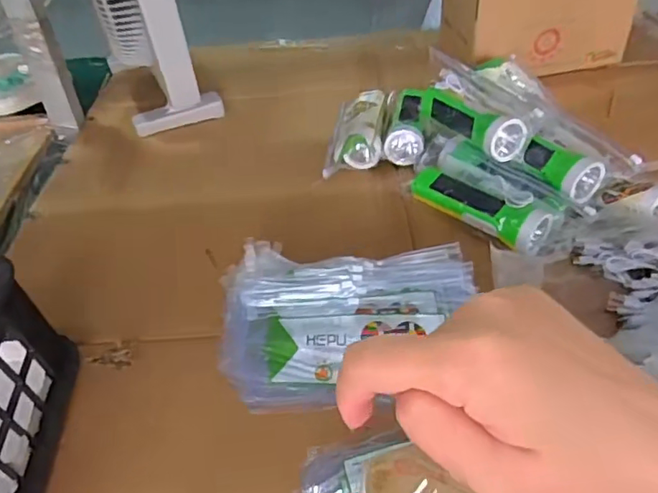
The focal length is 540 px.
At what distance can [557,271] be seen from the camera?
594 mm

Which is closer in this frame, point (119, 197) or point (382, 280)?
point (382, 280)

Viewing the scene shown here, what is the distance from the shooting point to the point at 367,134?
2.412 feet

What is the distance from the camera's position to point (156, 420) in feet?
1.710

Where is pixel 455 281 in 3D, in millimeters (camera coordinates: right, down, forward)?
(129, 36, 555)

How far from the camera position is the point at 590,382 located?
18.5cm

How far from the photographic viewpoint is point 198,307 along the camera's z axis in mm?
589

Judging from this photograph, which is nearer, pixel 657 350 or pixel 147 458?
pixel 657 350

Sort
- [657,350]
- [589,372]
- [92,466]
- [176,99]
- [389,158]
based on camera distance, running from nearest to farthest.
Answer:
[589,372] → [657,350] → [92,466] → [389,158] → [176,99]

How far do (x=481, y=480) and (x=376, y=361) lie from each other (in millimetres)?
51

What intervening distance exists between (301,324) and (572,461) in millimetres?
386

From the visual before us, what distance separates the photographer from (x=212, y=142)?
2.829ft

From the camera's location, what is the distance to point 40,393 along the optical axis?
48.5cm

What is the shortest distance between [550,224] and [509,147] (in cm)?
10.6

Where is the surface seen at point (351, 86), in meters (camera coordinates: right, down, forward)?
(0.038, -0.277, 0.937)

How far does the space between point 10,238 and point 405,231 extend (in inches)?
19.95

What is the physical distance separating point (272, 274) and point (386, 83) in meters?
0.484

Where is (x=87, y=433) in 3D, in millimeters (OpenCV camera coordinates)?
(-219, 170, 493)

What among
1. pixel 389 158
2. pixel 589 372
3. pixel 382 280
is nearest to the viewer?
pixel 589 372

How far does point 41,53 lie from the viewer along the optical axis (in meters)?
0.792

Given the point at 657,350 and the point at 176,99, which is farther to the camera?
the point at 176,99

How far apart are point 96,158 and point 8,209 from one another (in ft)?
0.461

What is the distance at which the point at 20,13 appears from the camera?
75.7 centimetres
